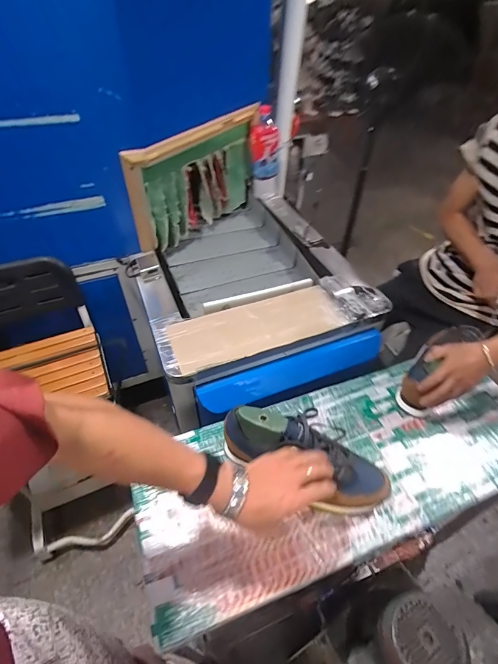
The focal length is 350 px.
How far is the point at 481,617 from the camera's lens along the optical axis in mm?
1076

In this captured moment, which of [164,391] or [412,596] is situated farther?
[164,391]

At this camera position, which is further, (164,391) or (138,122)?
(164,391)

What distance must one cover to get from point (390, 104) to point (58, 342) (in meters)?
1.621

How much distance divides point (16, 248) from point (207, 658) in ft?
4.071

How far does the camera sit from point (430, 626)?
0.701 metres

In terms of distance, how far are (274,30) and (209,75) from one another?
1.317 ft

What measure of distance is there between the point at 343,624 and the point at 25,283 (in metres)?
1.212

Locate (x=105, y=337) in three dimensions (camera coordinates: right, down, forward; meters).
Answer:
(-0.523, 0.019, 1.286)

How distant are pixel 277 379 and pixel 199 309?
0.327m

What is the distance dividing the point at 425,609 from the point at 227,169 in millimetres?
1288

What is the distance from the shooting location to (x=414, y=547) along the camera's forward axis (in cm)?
114.9

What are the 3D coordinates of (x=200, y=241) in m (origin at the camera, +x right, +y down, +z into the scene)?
(-0.168, -0.313, 1.215)

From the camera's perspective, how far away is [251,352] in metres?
0.802

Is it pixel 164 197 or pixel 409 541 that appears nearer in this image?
pixel 164 197

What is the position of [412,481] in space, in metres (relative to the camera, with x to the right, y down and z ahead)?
(0.315, 0.288, 0.675)

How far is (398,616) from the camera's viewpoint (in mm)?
717

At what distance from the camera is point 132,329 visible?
4.254ft

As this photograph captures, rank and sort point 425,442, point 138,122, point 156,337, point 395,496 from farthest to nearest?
point 138,122 → point 156,337 → point 425,442 → point 395,496

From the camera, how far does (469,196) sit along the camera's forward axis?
0.918 m

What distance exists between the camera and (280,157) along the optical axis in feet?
4.396

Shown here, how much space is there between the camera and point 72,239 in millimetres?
1000

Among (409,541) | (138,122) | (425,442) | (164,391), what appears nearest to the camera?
(425,442)
